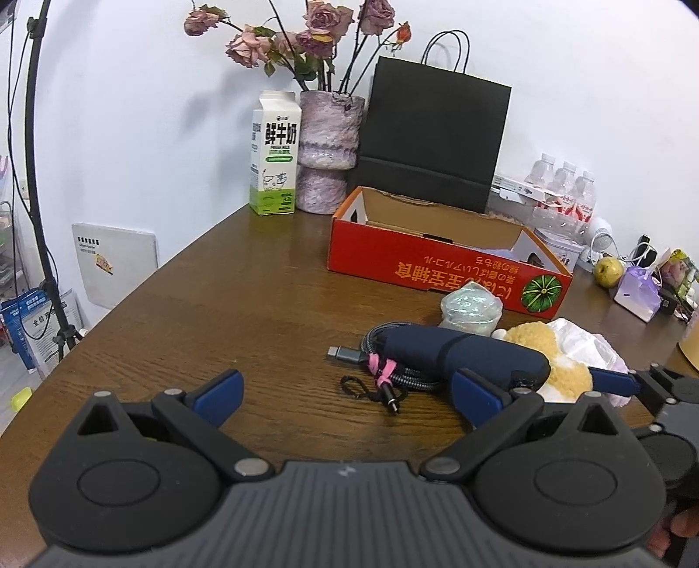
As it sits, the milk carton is 21.8 cm tall.
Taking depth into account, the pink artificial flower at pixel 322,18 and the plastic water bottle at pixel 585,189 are 66.1 cm apart.
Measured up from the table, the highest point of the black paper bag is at 30.7 cm.
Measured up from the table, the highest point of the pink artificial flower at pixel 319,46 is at 32.8 cm.
